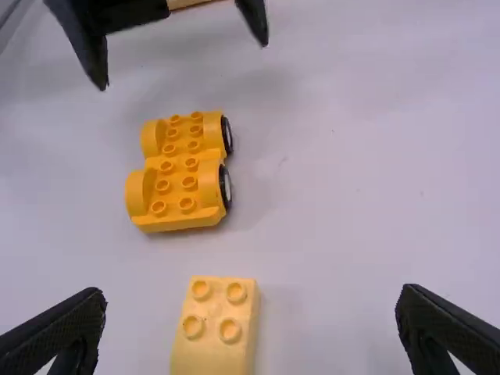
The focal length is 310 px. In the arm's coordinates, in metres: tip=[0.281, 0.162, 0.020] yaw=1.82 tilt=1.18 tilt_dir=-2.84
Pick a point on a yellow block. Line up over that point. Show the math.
Yellow block: pixel (228, 308)
Where the gripper would land: (271, 354)
Offset right in the image ≈ -0.017 m
Offset up in the image ≈ 0.015 m
Image right, in the arm's axes = (cos(yaw), sin(yaw)) = (cos(1.82), sin(1.82)) = (-0.247, 0.969)
Image up, in the arm's axes = (-sin(yaw), cos(yaw)) = (-0.969, -0.247)
Move = offset right × image right + offset up × image up = -0.017 × (-0.247, 0.969) + 0.015 × (-0.969, -0.247) = (-0.010, -0.020) m
Goal = tip + move = (0.281, 0.162) + (-0.010, -0.020) = (0.271, 0.142) m
Length of the move = √((-0.010)² + (-0.020)²) = 0.022 m
Lined up before moving (within 0.02 m)? 0.022 ≥ 0.02, so no
